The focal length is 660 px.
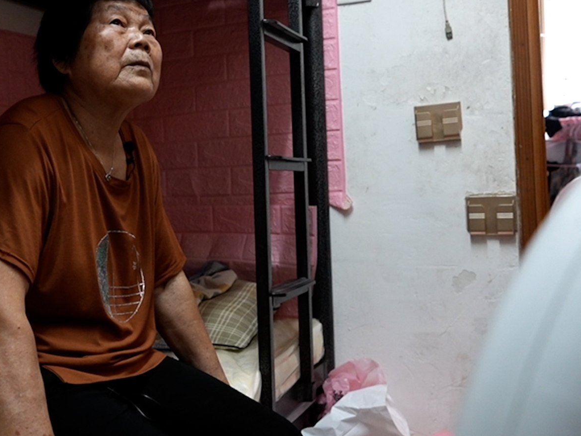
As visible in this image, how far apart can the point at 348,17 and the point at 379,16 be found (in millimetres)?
111

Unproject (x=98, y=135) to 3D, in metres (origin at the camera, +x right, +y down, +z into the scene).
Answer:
(-0.44, -0.19, 1.47)

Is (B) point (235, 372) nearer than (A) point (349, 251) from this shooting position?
Yes

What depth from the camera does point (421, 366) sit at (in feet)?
7.30

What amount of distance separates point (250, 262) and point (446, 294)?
788 mm

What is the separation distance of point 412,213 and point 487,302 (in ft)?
1.20

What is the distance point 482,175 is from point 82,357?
1373 millimetres

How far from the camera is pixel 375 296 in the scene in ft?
7.45

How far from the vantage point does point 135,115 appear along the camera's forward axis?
2.83m

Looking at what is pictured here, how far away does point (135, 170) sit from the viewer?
1559 millimetres

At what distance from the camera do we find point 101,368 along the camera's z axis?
1.35 metres

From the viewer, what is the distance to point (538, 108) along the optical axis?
205cm

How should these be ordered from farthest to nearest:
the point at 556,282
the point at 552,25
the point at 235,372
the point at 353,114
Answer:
the point at 552,25 → the point at 353,114 → the point at 235,372 → the point at 556,282

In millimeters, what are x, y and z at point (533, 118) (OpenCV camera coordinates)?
(740, -304, 2051)

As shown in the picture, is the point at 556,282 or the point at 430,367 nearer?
the point at 556,282

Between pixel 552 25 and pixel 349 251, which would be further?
pixel 552 25

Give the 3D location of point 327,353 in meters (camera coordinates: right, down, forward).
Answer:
(0.13, 0.47, 2.32)

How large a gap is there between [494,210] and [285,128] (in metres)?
0.84

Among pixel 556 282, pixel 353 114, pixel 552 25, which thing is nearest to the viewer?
pixel 556 282

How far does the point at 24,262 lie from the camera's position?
1163mm

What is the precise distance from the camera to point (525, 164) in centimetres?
206

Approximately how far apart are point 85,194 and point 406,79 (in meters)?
1.24

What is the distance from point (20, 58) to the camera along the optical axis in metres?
2.75
